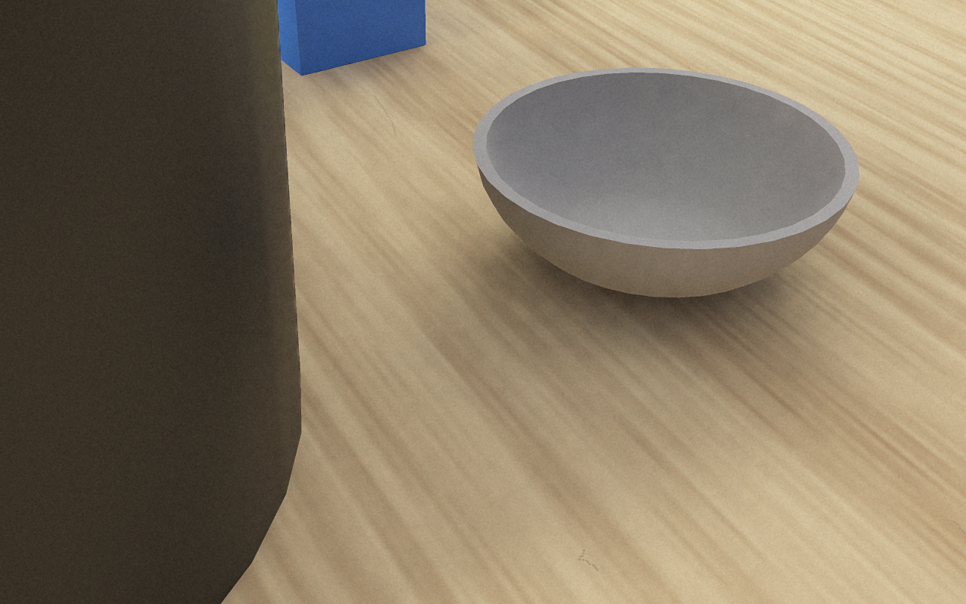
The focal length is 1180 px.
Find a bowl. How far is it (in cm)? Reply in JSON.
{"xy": [663, 177], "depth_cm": 30.1}
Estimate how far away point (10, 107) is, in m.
0.121
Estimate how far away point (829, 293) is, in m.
0.269
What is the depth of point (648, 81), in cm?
30.2
